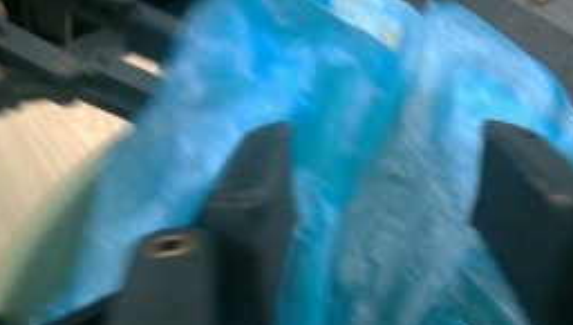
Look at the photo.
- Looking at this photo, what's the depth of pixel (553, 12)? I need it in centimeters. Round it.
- Estimated at 156 centimeters.
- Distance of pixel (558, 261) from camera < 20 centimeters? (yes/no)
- Yes
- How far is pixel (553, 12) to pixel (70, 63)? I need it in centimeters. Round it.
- Estimated: 177 centimeters.
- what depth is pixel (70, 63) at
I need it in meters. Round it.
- It's roughly 0.19 meters from the lens.
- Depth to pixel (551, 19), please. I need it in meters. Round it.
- It's roughly 1.54 meters from the lens.
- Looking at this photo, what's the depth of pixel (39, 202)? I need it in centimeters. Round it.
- Pixel (39, 202) sits about 43 centimeters away.
